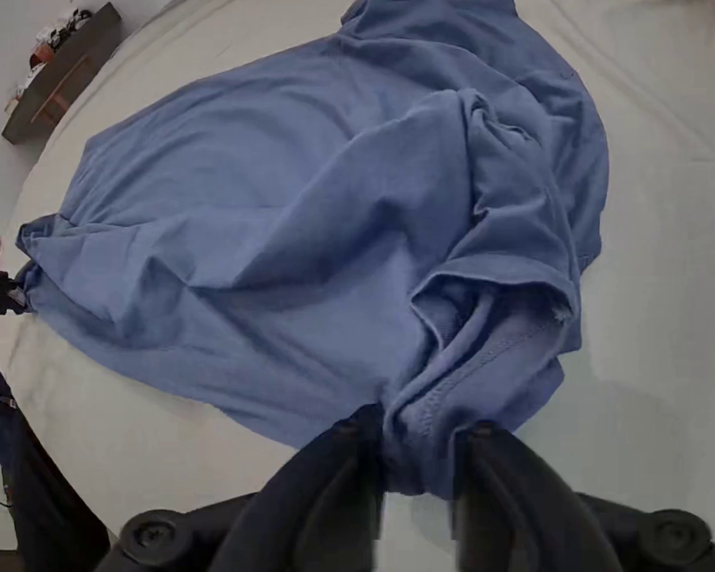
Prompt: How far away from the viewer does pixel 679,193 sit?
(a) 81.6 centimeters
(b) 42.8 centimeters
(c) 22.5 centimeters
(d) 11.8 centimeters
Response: d

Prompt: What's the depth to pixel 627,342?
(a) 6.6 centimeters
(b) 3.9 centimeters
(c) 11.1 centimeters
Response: c

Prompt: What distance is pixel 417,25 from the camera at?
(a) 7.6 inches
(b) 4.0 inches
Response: a

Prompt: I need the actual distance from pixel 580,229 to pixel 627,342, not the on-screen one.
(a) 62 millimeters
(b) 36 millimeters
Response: a

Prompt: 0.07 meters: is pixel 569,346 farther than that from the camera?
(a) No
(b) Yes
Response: b

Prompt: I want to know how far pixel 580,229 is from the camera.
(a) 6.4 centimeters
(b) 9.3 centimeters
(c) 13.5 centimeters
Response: c

